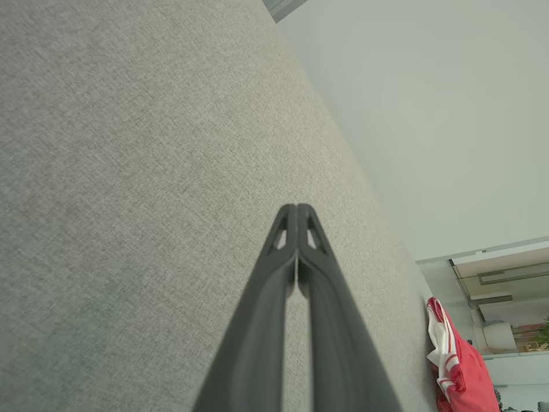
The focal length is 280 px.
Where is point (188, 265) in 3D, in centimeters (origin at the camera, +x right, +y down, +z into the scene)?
(-4.7, 3.3, 15.9)

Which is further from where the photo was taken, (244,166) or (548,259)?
(548,259)

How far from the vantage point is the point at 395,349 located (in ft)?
1.081

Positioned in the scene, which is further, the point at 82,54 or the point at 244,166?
the point at 244,166

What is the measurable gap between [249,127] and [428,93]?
0.599 m

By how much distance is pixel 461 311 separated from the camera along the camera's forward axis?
305.3 cm

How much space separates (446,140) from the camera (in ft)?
2.267

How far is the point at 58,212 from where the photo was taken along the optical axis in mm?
121

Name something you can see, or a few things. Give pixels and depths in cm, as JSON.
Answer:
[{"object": "garment", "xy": [463, 372], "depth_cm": 37.3}]

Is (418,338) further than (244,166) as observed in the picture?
Yes

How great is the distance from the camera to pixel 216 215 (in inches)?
6.99

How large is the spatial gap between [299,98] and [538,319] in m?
4.695

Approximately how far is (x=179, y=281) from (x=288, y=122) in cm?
18.3

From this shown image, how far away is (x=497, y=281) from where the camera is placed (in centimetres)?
316.0

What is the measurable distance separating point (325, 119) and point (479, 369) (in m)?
0.462

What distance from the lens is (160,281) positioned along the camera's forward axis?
0.484ft

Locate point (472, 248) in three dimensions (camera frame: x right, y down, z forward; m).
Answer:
(0.645, 0.139, 0.880)

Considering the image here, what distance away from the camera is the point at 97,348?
0.126 metres
